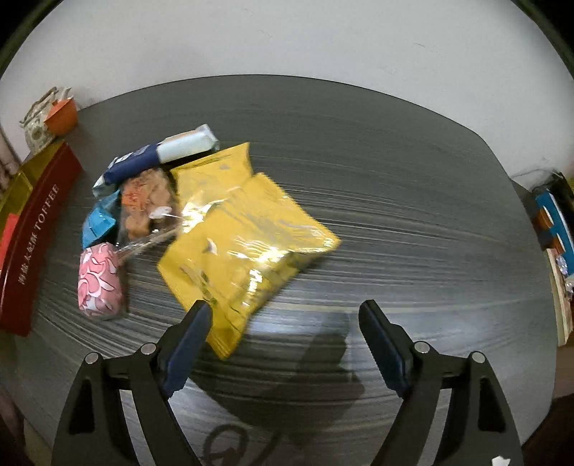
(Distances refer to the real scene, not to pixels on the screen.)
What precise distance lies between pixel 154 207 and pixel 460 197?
311mm

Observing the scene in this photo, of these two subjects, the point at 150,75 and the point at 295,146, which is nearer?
the point at 295,146

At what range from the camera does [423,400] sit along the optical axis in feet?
0.141

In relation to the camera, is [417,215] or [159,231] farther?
[417,215]

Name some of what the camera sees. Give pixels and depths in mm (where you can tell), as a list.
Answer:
- clear bag (143, 204)
- blue-white packet (157, 153): 158 mm

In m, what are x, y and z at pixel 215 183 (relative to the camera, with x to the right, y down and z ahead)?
(-0.050, -0.043, 0.150)

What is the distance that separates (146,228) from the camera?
0.131 m

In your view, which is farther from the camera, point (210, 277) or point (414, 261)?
point (414, 261)

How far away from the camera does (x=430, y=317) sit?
133mm

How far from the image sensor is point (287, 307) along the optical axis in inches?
5.22

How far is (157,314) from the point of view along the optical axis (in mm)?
122

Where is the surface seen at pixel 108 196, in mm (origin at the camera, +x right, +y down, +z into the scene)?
(-157, -42, 148)

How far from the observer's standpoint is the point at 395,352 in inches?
2.66

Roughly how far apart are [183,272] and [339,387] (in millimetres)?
115

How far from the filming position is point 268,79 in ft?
1.010

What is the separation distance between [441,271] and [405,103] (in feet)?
1.148

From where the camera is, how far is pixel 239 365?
11.3 cm

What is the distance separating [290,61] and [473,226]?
37.8 cm
